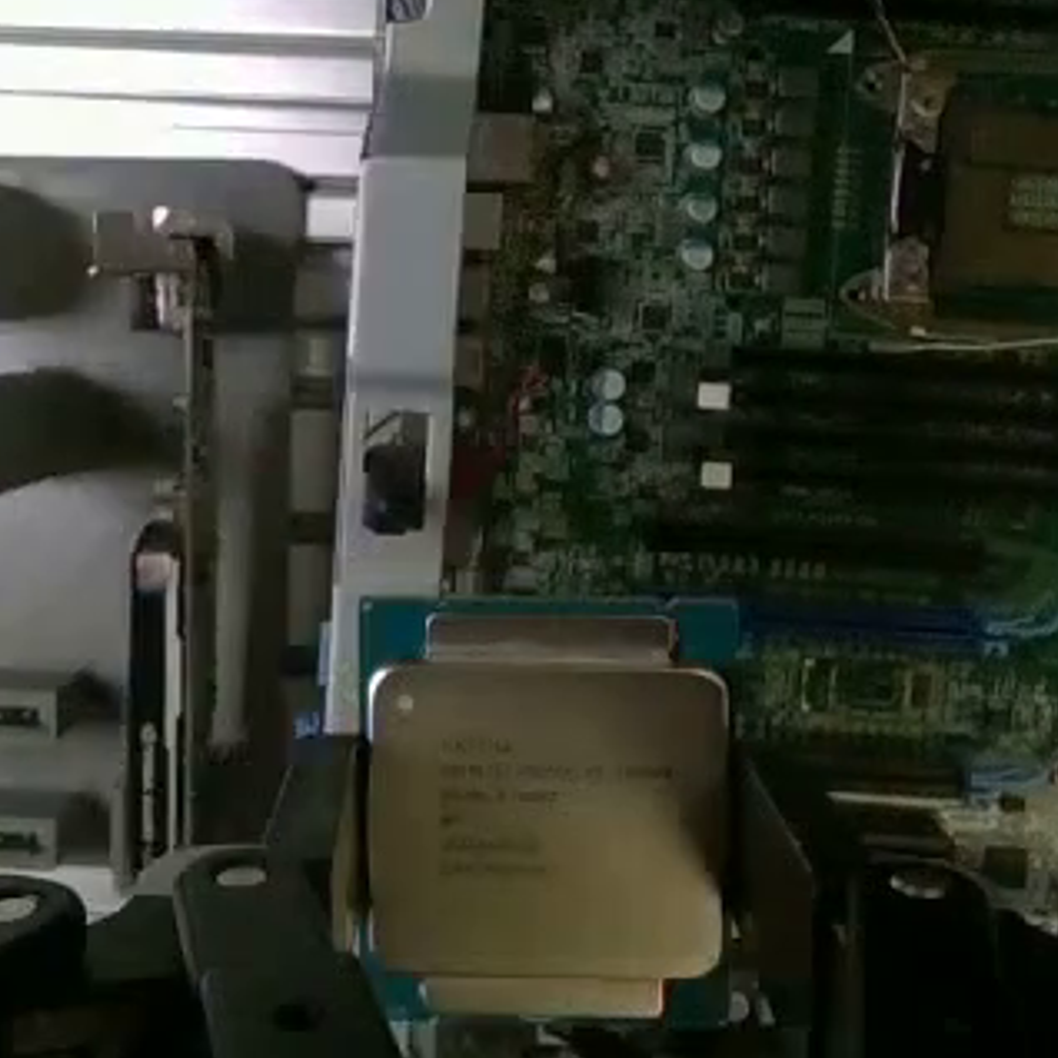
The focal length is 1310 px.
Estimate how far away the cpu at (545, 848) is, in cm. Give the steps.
Physical size ≈ 4.3 cm
Opposite edges: (545, 603), (545, 1016)
Size in the image = 1016 - 603 = 413 px
Depth = focal length · physical size / size in the image = 1310 · 4.3 / 413 = 13.6 cm
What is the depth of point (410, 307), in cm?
20.7
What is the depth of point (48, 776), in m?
0.377
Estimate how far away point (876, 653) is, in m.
0.359
